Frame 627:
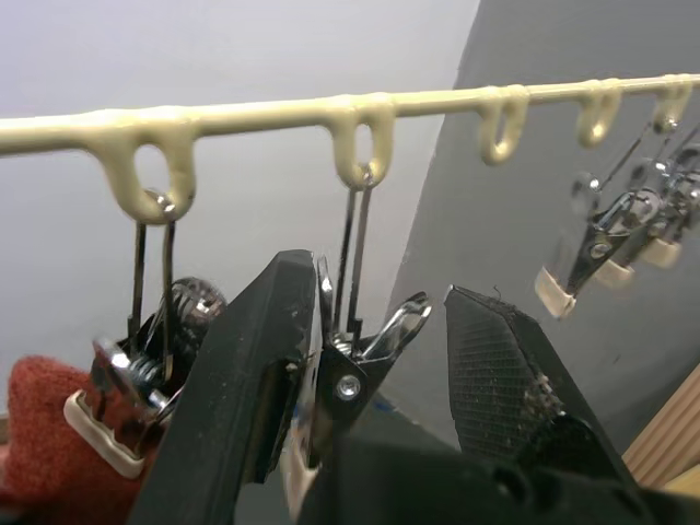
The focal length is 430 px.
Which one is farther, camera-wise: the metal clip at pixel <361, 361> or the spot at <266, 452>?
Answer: The metal clip at pixel <361, 361> is further.
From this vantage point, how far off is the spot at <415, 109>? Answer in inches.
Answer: Approximately 4.3 inches.
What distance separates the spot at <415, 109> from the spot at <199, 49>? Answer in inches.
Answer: Close to 27.5 inches.
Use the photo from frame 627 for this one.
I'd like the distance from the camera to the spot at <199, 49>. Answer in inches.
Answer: Maybe 26.9 inches.
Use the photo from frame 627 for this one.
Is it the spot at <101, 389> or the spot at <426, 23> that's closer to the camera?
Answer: The spot at <101, 389>, by the look of it.
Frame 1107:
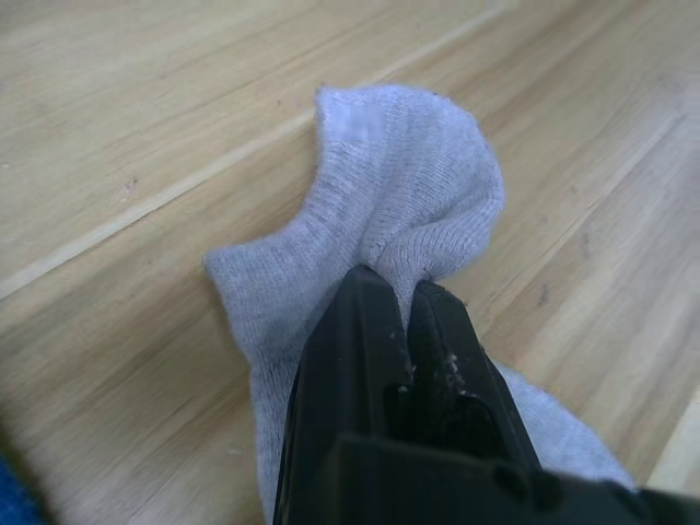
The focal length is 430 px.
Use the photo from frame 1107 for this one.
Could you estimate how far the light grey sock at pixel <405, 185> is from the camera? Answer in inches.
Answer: 4.0 inches, roughly.
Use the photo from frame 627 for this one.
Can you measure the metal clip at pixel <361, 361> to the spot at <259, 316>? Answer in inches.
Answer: Somewhere around 1.3 inches.
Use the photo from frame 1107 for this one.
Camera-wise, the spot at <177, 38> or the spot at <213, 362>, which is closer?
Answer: The spot at <213, 362>, it seems.
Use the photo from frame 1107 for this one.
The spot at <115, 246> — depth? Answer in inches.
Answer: It's about 4.4 inches away.
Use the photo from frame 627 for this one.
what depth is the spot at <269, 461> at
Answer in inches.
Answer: I'd say 2.6 inches.
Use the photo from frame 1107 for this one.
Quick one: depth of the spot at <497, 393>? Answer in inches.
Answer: 2.5 inches or so.
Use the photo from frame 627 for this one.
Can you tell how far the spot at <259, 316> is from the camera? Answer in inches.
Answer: It's about 2.8 inches away.
